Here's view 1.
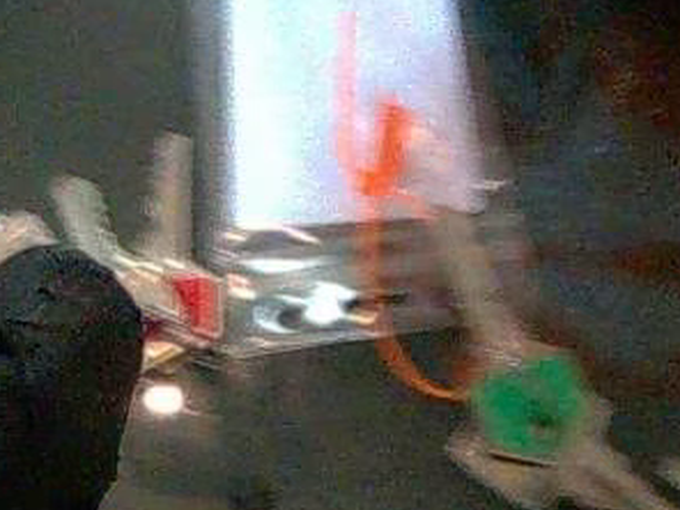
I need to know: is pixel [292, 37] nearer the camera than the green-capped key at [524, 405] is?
no
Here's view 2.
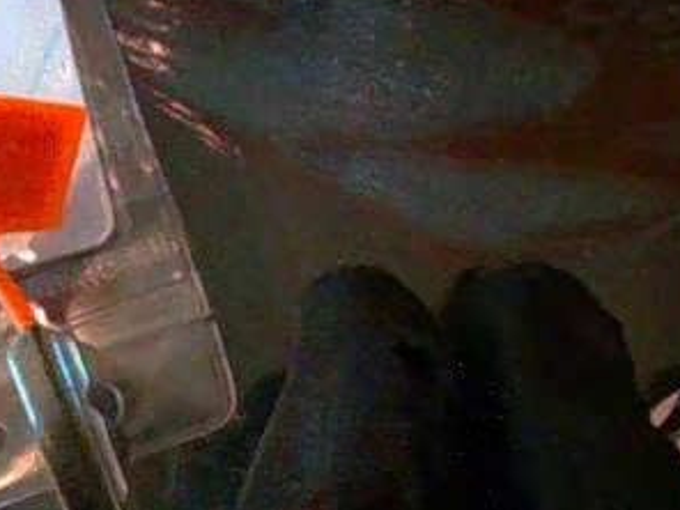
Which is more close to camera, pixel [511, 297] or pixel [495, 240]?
pixel [511, 297]
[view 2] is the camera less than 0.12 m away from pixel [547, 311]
yes
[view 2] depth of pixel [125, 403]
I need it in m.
0.11 m
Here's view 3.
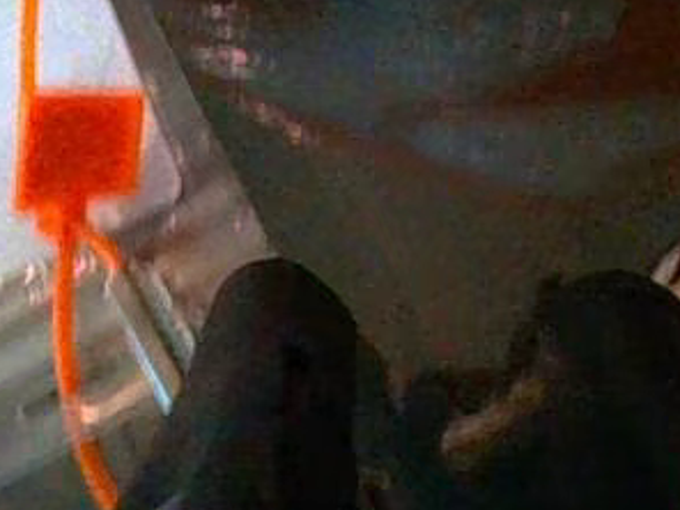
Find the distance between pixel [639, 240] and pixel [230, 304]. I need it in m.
0.05 m
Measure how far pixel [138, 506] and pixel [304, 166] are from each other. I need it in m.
0.07 m
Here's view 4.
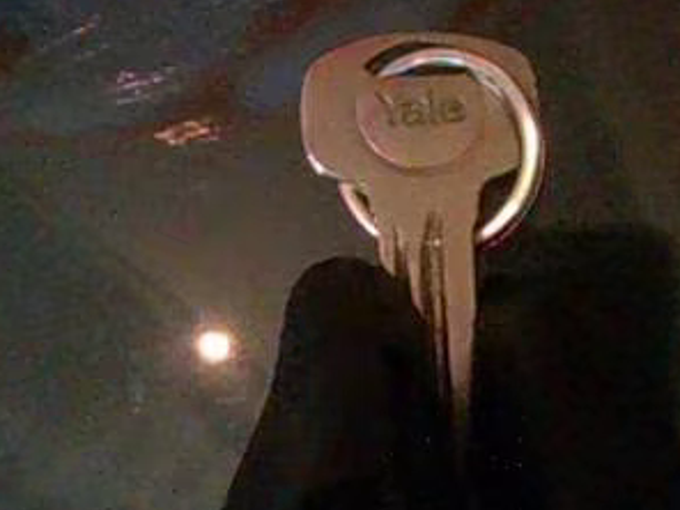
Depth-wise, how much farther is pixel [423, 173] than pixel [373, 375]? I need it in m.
0.03 m
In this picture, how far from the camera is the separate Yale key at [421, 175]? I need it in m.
0.10 m
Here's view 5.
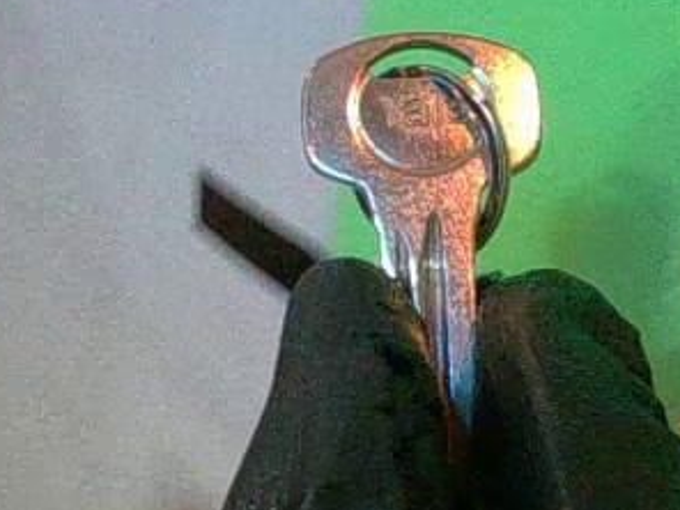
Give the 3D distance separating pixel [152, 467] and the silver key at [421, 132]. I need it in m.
0.24 m
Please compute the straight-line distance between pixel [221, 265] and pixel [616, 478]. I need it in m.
0.20 m
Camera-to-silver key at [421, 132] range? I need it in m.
0.10 m
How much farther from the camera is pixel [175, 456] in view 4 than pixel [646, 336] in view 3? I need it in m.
0.03 m
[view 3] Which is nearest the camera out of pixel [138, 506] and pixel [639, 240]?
pixel [138, 506]
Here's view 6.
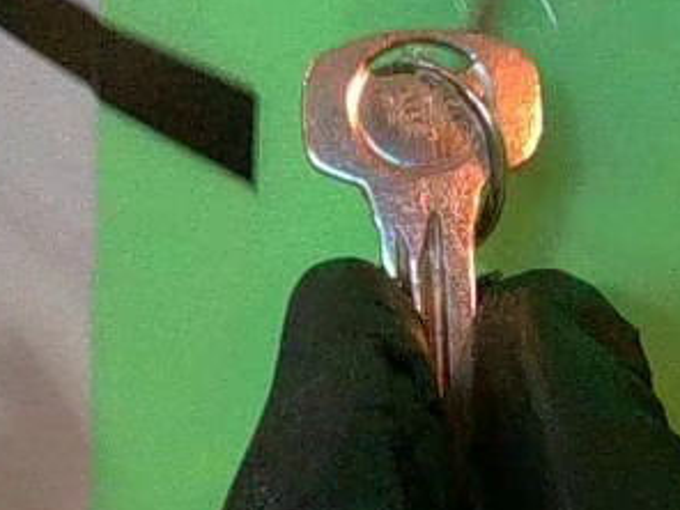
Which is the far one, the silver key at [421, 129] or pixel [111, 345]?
pixel [111, 345]
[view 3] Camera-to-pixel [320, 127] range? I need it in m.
0.13 m
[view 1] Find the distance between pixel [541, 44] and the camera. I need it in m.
0.20 m
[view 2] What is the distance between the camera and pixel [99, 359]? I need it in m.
0.11 m
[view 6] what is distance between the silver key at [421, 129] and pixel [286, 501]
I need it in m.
0.05 m
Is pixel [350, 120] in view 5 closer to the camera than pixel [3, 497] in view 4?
yes
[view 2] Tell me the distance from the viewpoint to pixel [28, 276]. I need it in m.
0.11 m
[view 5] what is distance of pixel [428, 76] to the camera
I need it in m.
0.10 m
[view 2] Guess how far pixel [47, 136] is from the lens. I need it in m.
0.10 m
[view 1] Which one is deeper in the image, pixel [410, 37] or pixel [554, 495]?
pixel [410, 37]
